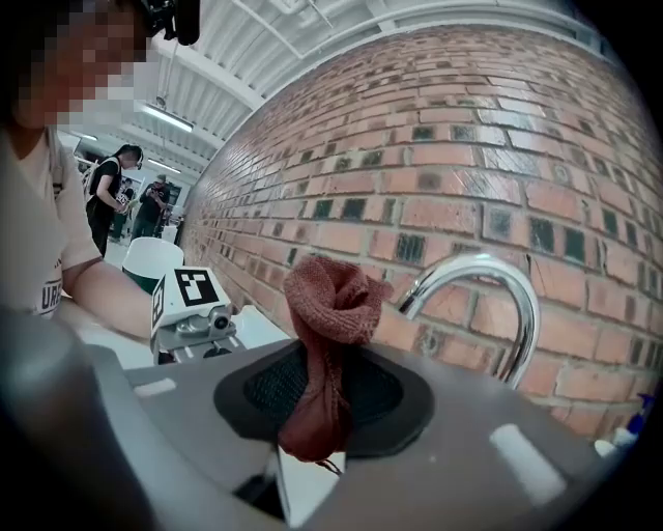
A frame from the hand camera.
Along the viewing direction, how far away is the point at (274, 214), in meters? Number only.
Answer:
0.449
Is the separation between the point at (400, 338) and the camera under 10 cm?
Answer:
No.
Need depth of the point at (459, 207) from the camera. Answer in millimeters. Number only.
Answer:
188
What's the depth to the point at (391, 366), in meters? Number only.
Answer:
0.061
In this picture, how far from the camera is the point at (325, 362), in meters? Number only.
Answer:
0.090
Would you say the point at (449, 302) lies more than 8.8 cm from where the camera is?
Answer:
Yes.
